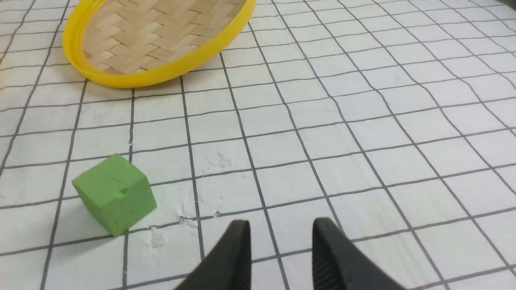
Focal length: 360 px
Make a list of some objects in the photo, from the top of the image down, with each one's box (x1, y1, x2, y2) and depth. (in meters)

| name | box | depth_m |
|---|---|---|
| yellow woven basket | [63, 0, 256, 88] | 0.397 |
| green cube | [72, 154, 157, 237] | 0.229 |

